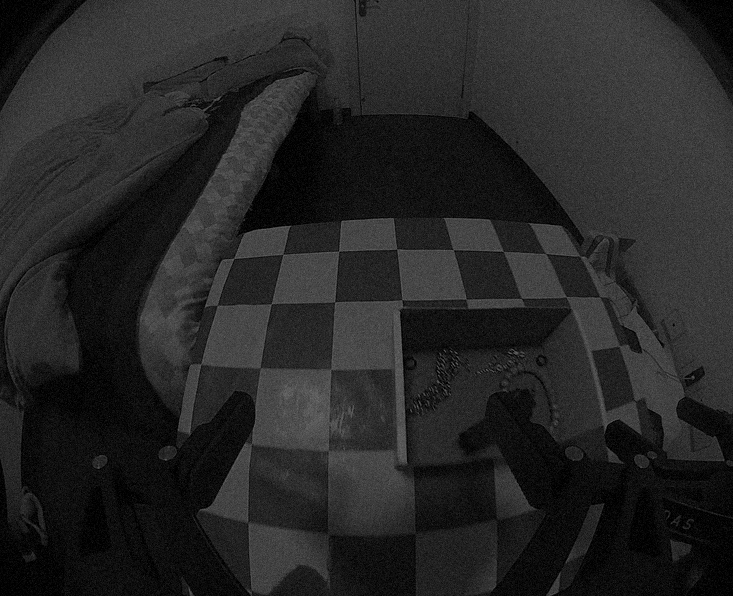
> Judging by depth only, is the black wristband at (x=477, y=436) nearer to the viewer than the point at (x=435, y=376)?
yes
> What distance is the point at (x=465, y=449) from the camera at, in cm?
22.5 centimeters
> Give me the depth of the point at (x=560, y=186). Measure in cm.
99.5 centimeters
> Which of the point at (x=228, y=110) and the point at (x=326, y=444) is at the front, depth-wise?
the point at (x=326, y=444)
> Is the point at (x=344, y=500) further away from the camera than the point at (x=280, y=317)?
no
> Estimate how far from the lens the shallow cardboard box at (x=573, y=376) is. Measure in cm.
21.5 centimeters
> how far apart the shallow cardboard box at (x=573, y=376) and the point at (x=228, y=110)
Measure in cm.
113.4 centimeters
